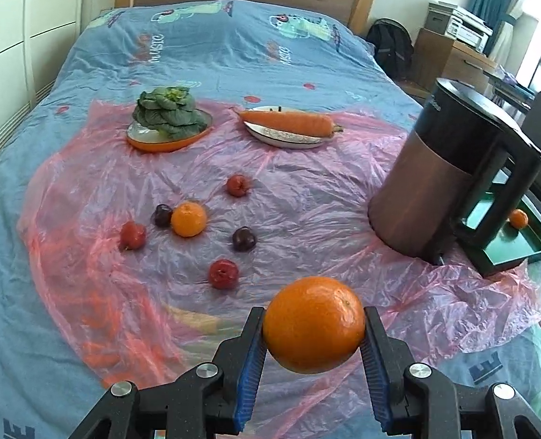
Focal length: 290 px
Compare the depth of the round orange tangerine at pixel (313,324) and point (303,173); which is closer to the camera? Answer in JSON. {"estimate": "round orange tangerine at pixel (313,324)"}
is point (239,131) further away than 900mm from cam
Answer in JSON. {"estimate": false}
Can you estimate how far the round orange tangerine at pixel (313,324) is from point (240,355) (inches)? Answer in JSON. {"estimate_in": 1.1}
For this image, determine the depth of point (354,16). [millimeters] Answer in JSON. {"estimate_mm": 1477}
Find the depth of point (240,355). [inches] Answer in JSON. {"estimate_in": 3.2}
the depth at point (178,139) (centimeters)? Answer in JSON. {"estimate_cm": 49.8}
